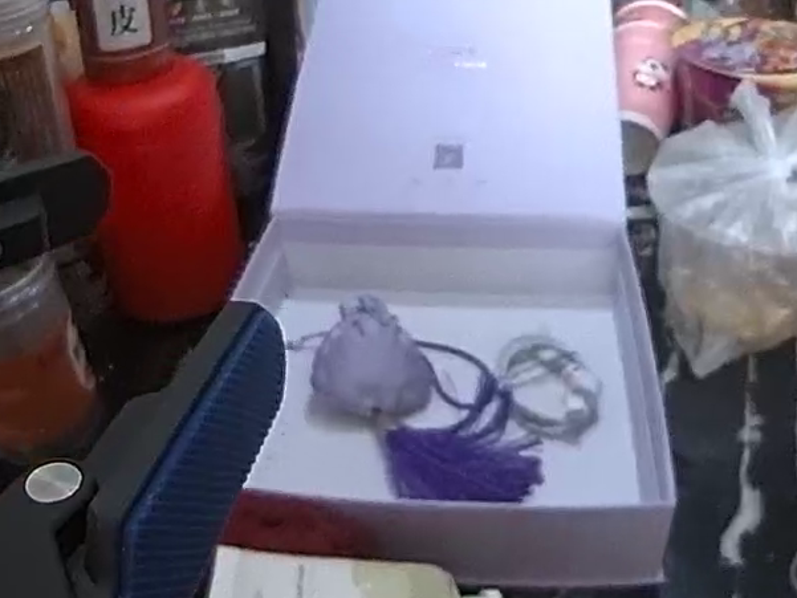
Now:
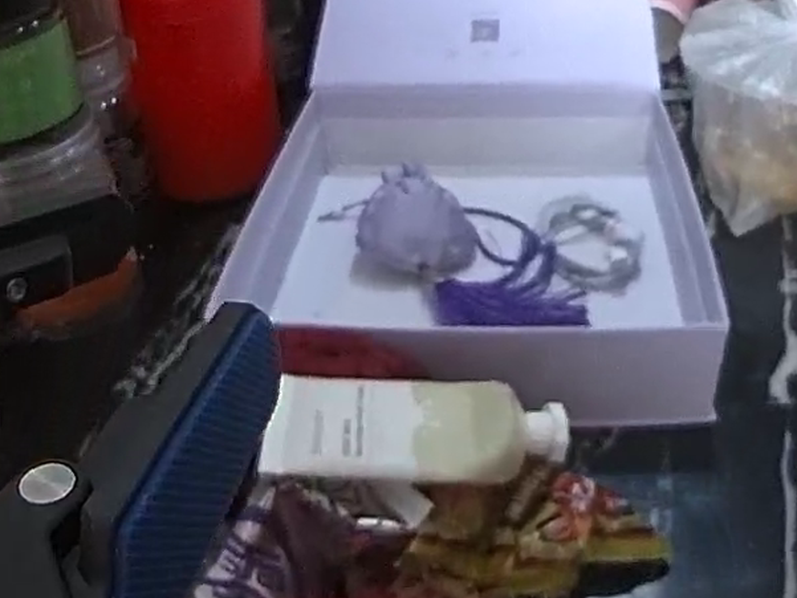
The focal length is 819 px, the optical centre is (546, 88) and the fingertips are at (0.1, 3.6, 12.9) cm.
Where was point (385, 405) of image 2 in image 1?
[324, 587]
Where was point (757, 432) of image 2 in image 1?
[705, 595]
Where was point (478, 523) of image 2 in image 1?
out of view
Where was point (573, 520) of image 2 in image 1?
out of view
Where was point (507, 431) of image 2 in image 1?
out of view
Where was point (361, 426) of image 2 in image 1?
out of view
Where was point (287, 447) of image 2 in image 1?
out of view
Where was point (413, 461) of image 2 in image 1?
out of view
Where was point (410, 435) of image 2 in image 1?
out of view
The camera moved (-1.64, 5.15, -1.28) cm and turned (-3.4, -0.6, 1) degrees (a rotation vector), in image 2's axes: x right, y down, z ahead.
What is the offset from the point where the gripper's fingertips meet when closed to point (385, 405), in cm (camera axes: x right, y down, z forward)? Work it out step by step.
Same point in image 1: (324, 587)
Lens distortion: too large to triangulate
Depth by eye ≈ 26.2 cm
Right of the camera ≈ -5.5 cm
Down from the camera ≈ 10.8 cm
Offset = (right, down, depth) − fingertips = (-5.5, 10.8, 26.2) − (0.1, 3.6, 12.9) = (-5.6, 7.2, 13.3) cm
Is that point where the fingertips would close? no
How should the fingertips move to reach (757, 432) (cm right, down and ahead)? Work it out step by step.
Same point in image 1: (705, 595)
Lens distortion: too large to triangulate
Depth by eye ≈ 33.1 cm
Right of the camera ≈ 9.3 cm
Down from the camera ≈ 15.2 cm
Offset = (right, down, depth) − fingertips = (9.3, 15.2, 33.1) − (0.1, 3.6, 12.9) = (9.2, 11.6, 20.2) cm
Is that point where the fingertips would close? no
